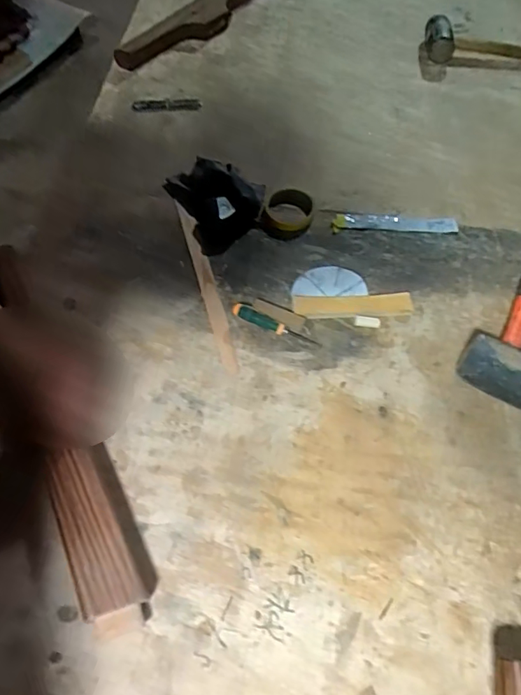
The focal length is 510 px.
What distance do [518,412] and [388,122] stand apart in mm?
661

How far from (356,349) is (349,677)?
16.25 inches

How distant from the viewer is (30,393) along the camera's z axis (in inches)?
26.16

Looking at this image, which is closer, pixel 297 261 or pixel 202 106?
pixel 297 261

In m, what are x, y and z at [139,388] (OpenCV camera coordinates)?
(-0.167, 0.057, 0.698)

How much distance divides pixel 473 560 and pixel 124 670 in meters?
0.416

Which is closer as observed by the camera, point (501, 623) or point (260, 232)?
point (501, 623)

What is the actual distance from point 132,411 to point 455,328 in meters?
0.496

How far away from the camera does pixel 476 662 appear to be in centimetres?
55.7

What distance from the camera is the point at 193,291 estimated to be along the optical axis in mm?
794

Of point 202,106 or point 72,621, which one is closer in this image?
point 72,621

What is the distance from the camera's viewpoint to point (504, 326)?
0.773 metres

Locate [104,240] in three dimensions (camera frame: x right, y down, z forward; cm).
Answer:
(-26.5, -18.2, 85.7)

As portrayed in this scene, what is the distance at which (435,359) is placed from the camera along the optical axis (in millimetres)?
751

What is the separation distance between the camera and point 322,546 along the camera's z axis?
0.607 metres

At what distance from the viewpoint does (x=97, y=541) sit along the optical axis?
0.557 metres

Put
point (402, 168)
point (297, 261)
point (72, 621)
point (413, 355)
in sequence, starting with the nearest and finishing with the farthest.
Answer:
point (72, 621)
point (413, 355)
point (297, 261)
point (402, 168)

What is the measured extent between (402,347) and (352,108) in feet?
2.005

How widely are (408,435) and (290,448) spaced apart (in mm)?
164

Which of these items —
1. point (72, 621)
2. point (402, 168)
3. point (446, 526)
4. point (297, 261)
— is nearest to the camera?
point (72, 621)

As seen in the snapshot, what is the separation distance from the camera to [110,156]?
95.1 cm

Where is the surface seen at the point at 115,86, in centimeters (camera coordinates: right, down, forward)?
(-30.8, -55.5, 107.7)

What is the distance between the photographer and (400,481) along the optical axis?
2.142 feet
